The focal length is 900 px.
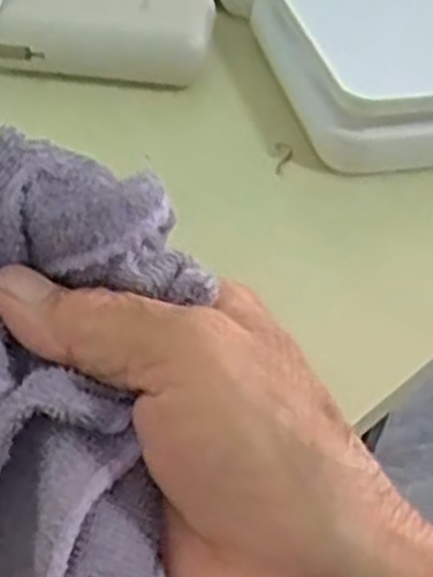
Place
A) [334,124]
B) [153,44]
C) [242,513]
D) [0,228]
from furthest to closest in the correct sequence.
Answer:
1. [153,44]
2. [334,124]
3. [0,228]
4. [242,513]

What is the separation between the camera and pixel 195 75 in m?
0.422

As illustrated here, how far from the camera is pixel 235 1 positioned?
48.6cm

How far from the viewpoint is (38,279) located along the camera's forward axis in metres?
0.234

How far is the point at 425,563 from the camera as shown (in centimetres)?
19.4

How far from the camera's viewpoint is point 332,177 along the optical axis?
397mm

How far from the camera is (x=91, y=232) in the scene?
0.746 feet

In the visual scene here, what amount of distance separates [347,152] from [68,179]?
0.185m

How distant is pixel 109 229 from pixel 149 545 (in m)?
0.079

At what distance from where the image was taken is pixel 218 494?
0.195 metres

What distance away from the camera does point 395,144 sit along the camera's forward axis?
1.280ft

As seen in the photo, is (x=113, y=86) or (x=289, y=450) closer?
(x=289, y=450)

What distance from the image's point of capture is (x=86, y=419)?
217mm

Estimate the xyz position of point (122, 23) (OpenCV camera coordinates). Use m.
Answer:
(-0.044, -0.123, 0.428)

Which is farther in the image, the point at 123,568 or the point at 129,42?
the point at 129,42

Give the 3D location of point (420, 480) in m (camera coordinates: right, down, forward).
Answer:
(0.261, 0.248, 1.158)

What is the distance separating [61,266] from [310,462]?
8.7 cm

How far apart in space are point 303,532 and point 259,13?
1.071ft

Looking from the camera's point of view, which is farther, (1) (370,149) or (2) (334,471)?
(1) (370,149)

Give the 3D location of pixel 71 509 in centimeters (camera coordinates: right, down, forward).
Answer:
(-3.4, 5.2, 20.4)

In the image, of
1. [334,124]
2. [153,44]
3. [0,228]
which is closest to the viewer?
[0,228]

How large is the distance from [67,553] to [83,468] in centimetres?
2.1
